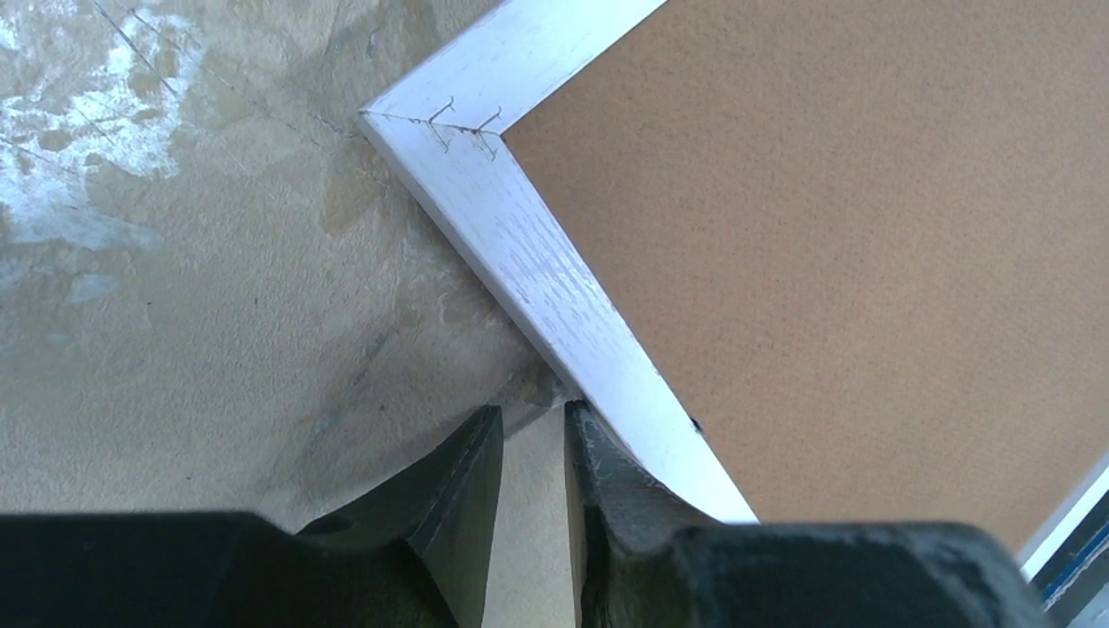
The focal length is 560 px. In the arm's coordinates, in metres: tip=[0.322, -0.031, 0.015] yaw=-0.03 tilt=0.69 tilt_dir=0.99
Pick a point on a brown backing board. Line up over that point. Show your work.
Brown backing board: pixel (818, 170)
Going straight down, the gripper lands at: (523, 403)
Gap right in the image ≈ 0.082 m
Gap up in the image ≈ 0.062 m
Image right, in the arm's axes = (cos(yaw), sin(yaw)) = (cos(-0.03), sin(-0.03)) = (1.000, -0.030)
Image up, in the arm's axes = (-sin(yaw), cos(yaw)) = (0.030, 1.000)
Move = gap right × image right + gap up × image up = 0.082 × (1.000, -0.030) + 0.062 × (0.030, 1.000) = (0.084, 0.060) m
Goal = tip + move = (0.322, -0.031) + (0.084, 0.060) = (0.406, 0.029) m
Length of the move = √(0.084² + 0.060²) = 0.103 m
Lined up already (within 0.02 m)? 0.103 ≥ 0.02, so no
